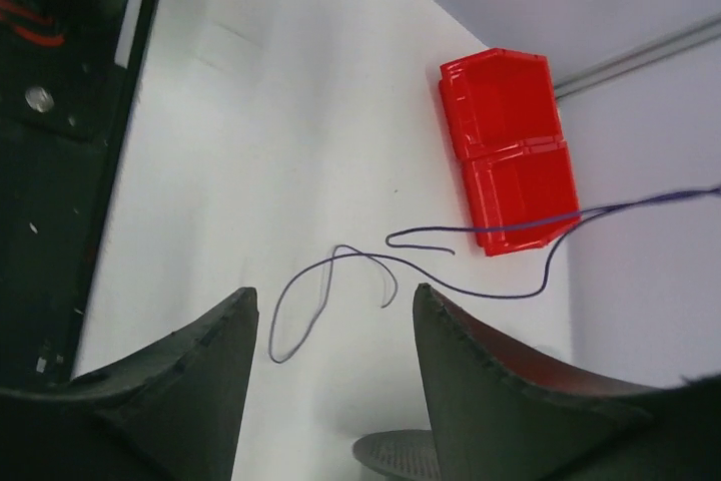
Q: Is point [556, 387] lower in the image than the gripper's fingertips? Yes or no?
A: yes
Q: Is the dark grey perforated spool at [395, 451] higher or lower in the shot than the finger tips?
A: lower
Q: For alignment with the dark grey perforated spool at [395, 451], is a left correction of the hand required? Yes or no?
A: no
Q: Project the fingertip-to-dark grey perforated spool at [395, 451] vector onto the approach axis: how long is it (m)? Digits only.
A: 0.011
